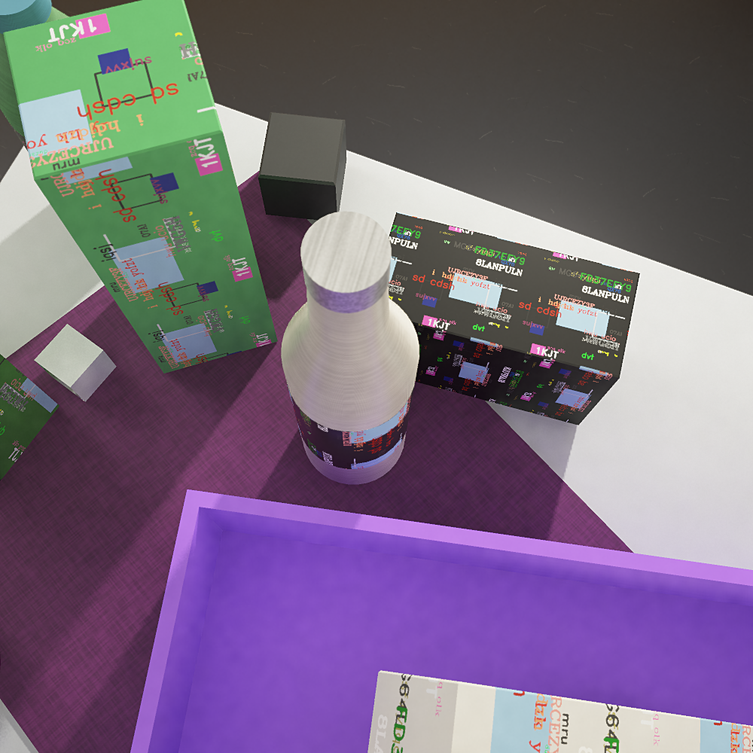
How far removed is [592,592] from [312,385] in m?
0.220

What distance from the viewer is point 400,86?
1.384 metres

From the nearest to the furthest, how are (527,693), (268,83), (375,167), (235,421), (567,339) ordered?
(527,693), (567,339), (235,421), (375,167), (268,83)

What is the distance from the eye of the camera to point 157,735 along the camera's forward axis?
39.1 cm

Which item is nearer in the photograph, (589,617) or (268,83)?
(589,617)

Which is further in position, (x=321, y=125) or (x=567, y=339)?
(x=321, y=125)

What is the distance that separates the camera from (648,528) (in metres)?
0.488

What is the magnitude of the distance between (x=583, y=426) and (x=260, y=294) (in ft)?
0.672

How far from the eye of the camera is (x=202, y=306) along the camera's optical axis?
0.446 meters

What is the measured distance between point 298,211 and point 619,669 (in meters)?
0.326

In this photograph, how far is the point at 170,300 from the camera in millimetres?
428

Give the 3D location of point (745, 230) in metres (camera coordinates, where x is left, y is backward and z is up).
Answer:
(-0.564, -1.307, 0.222)

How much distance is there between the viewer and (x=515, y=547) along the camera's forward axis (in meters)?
0.407

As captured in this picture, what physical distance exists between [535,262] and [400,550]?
0.168m

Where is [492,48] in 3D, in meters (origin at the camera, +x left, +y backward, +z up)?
(-0.192, -1.411, 0.540)

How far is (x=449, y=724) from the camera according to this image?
32.2cm

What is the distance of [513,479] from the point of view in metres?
0.494
